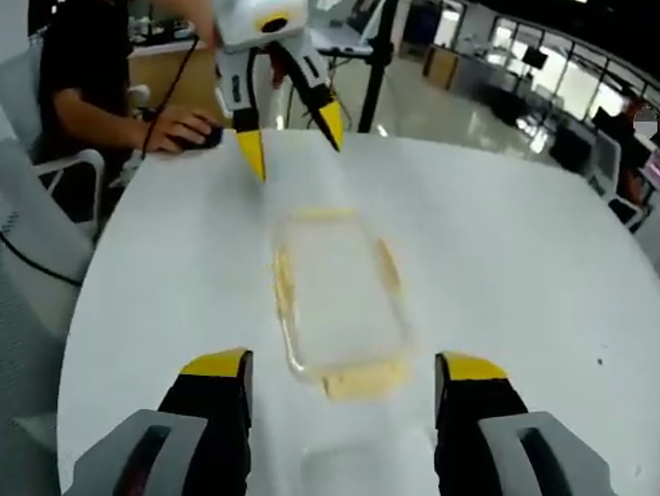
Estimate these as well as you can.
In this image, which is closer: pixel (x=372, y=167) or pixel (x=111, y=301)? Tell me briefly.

Pixel (x=111, y=301), I think.

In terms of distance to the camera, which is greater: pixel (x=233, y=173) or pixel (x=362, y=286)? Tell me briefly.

Pixel (x=233, y=173) is farther.

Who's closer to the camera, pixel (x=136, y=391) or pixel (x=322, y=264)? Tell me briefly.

pixel (x=136, y=391)

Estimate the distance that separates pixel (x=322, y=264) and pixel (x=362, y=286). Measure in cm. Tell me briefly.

Close to 4.5 cm.

